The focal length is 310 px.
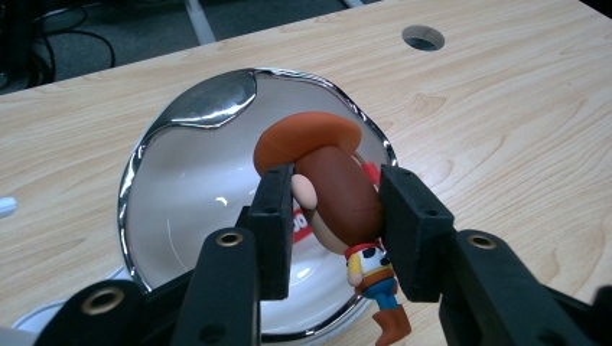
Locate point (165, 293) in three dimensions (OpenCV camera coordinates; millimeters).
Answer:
(-29, 25, 64)

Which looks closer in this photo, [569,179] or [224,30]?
[569,179]

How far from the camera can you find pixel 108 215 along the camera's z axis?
0.227 metres

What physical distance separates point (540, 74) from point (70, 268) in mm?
461

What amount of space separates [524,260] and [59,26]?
1.850 m

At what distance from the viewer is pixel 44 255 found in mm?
210

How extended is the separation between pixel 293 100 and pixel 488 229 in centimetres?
17.7

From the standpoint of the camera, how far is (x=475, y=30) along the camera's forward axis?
372 millimetres

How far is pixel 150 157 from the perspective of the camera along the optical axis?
0.127 metres

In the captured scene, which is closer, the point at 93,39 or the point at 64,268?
the point at 64,268

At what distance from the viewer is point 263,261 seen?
0.076 metres

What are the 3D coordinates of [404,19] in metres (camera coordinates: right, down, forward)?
(0.120, -0.188, 0.379)

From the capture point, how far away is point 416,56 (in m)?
0.341

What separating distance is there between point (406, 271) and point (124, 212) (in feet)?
0.333

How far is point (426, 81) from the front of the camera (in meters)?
0.320

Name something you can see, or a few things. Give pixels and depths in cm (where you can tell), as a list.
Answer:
- cowboy figurine [339,202]: 9.5 cm
- shiny bowl [179,189]

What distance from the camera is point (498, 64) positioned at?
34.0 centimetres

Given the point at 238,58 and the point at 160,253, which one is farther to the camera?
the point at 238,58
